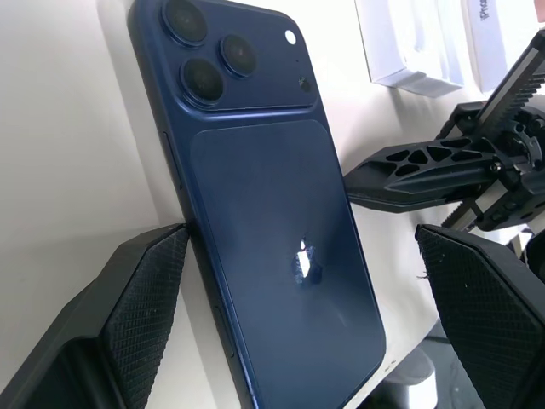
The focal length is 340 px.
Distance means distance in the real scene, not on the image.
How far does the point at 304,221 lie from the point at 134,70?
0.073 m

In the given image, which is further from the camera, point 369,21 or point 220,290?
point 369,21

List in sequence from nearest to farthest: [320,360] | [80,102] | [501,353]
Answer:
[501,353], [80,102], [320,360]

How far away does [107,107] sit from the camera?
0.295ft

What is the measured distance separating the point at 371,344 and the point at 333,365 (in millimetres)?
25

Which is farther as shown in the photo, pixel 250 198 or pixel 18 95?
pixel 250 198

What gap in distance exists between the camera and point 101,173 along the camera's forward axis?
0.286ft

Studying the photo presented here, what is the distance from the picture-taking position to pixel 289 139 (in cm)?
11.9

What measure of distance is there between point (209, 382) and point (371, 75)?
17.0cm

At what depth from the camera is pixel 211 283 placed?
0.097 m

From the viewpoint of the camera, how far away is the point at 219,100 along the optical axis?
0.334 ft

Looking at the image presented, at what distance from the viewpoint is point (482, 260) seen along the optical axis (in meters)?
0.071

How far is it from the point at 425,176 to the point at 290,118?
63 millimetres

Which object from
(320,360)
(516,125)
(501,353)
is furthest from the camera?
(516,125)

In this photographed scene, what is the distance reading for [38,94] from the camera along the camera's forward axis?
8.0 centimetres

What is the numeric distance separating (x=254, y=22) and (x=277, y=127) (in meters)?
0.038

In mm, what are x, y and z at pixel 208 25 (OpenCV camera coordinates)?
(-20, -56, 102)

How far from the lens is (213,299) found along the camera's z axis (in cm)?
9.8

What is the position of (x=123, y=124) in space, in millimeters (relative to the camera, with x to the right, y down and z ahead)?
(-41, -22, 92)

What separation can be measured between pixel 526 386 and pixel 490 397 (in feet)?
0.038

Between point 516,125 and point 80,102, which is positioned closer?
point 80,102

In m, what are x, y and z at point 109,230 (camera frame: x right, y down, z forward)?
(-0.042, 0.006, 0.086)

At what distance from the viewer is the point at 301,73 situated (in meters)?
0.128
